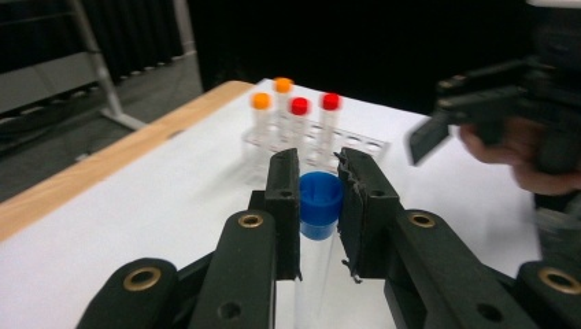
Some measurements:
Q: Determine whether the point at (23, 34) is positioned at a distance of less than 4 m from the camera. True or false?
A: true
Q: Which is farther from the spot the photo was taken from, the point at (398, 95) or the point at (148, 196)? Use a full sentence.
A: When the point at (398, 95) and the point at (148, 196) are compared by camera distance, the farther is the point at (398, 95).
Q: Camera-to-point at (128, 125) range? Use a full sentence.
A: The range from the camera to the point at (128, 125) is 1.59 m.
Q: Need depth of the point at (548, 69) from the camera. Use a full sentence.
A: Measured from the camera, the point at (548, 69) is 0.19 m away.
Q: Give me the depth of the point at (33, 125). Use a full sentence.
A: From the viewpoint of this photo, the point at (33, 125) is 1.61 m away.
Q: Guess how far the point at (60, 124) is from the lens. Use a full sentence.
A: The photo places the point at (60, 124) at a depth of 1.64 m.
